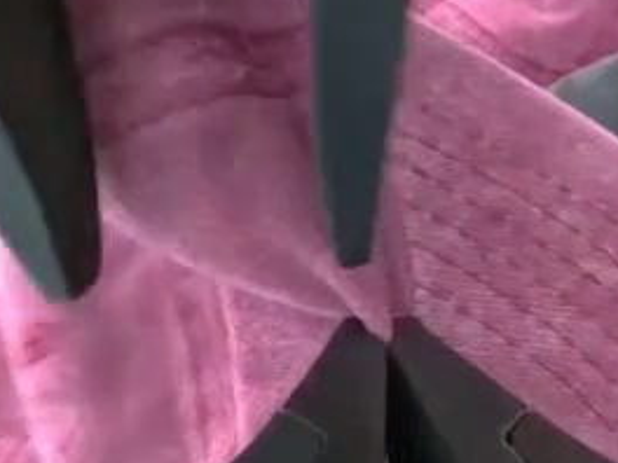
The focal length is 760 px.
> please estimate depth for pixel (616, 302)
roughly 10.7 cm
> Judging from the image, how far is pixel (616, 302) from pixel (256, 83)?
roughly 5.9 cm
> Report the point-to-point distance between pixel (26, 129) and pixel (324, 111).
roughly 3.2 cm
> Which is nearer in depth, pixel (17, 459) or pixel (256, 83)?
pixel (256, 83)
